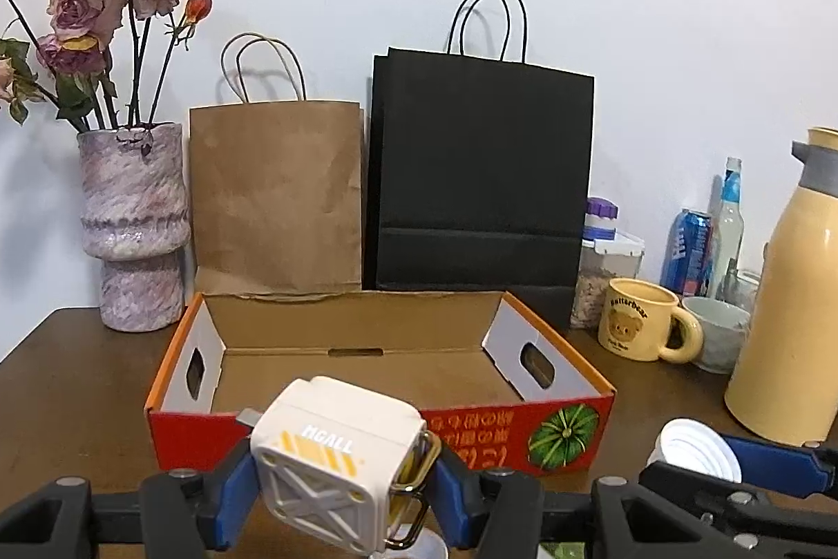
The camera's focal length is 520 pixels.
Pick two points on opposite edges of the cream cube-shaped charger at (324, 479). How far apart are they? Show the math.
Actual span ≈ 4.6 cm
Edge pixels: (298, 528), (373, 392)
Span in pixels = √((373 − 298)² + (528 − 392)²) = 155 px
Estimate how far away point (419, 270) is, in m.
0.583
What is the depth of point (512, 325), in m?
0.520
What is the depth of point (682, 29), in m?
0.581
